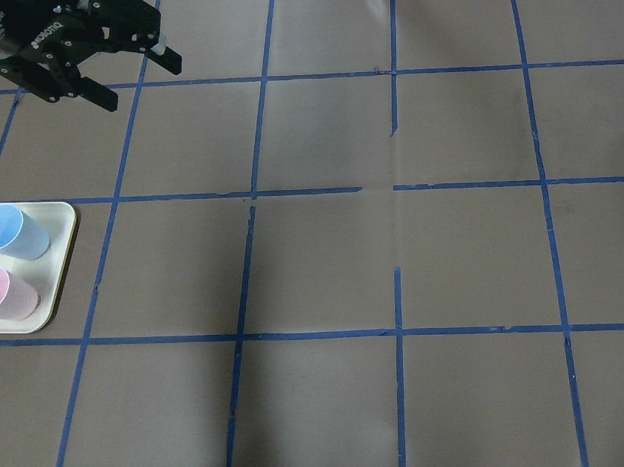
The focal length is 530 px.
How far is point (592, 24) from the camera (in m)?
0.997
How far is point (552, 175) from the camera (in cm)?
87.5
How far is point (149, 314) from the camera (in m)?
0.813
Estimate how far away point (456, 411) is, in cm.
73.7
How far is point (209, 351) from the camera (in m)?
0.791
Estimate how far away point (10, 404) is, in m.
0.773
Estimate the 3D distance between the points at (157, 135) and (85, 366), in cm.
40.1
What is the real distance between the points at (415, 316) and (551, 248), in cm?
24.1
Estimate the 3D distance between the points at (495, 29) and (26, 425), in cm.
100.9
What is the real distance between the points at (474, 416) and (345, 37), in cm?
71.3
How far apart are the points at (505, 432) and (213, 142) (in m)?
0.670
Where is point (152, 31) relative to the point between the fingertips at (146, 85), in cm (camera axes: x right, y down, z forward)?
3.9, -3.0, -7.4
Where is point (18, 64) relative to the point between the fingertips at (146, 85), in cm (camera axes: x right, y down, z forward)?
-9.0, -0.7, -5.4
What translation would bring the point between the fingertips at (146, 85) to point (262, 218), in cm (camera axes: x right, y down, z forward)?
3.5, 14.9, 34.7
